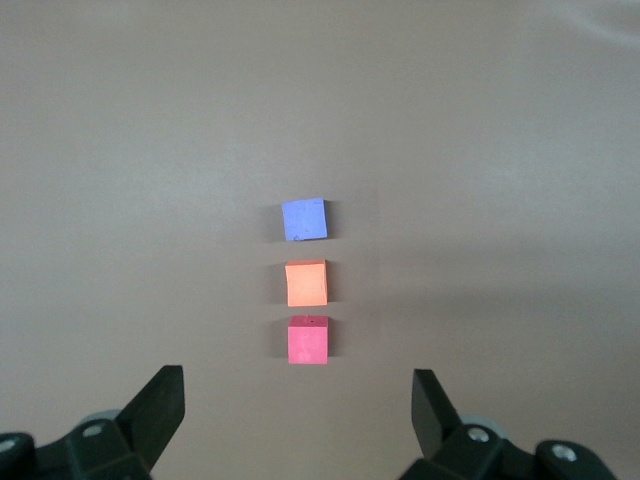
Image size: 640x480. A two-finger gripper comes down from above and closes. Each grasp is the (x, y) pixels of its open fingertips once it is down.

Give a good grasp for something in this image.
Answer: [[284, 338], [333, 338]]

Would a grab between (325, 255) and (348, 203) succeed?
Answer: No

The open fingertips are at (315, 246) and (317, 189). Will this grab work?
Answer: Yes

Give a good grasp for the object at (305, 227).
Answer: [[279, 222], [332, 216]]

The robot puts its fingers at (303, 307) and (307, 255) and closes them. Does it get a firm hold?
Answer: Yes

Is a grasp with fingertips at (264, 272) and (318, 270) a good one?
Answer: No

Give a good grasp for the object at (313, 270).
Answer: [[283, 283], [333, 280]]

